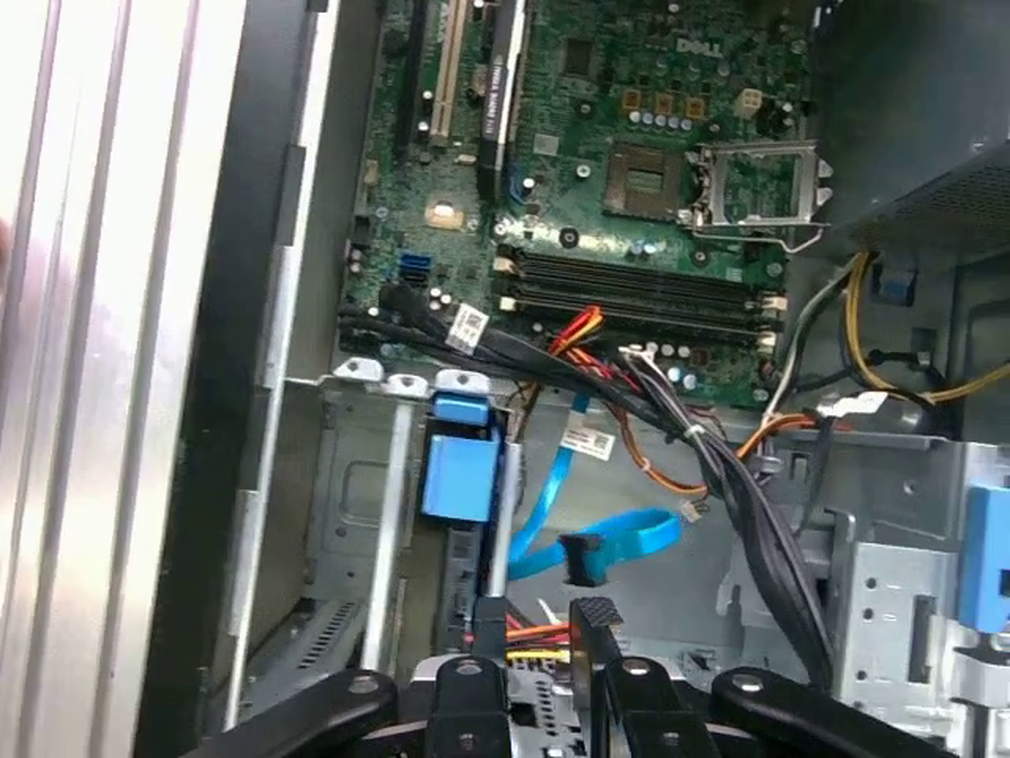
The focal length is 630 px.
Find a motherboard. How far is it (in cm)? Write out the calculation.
Location: (573, 153)
Edge pixels: (367, 145), (808, 215)
Span in the image = sqrt((808 - 367)^2 + (215 - 145)^2) = 447 px
True span: about 24.2 cm
Distance from the camera = focal length * true span / span in the image = 630 * 24.2 / 447 = 34.1 cm
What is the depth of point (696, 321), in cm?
33.9
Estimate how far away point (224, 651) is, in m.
0.189
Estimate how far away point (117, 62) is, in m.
0.365
